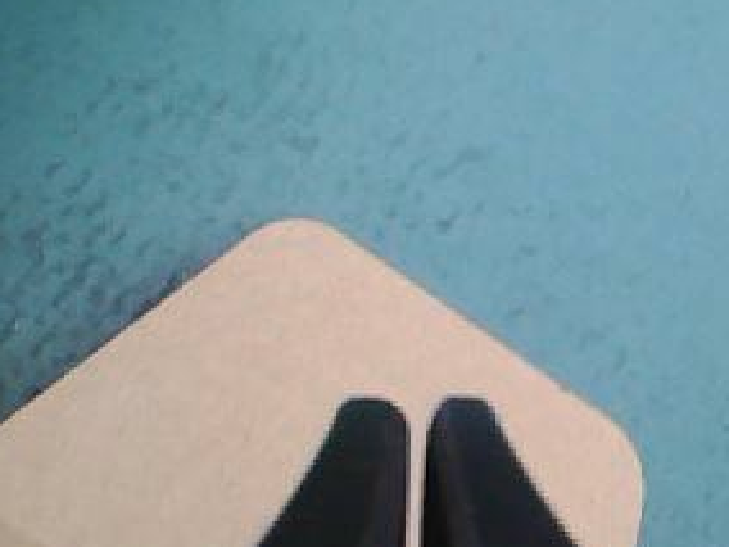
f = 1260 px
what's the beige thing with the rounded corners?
a flat board or panel
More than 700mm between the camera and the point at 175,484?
no
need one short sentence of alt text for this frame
Two dark gripper fingers over a flat beige panel with rounded corners, on a blue-green surface.
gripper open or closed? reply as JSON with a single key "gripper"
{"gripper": "open"}
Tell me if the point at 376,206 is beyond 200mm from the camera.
yes
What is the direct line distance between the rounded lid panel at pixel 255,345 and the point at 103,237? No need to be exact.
approx. 47mm
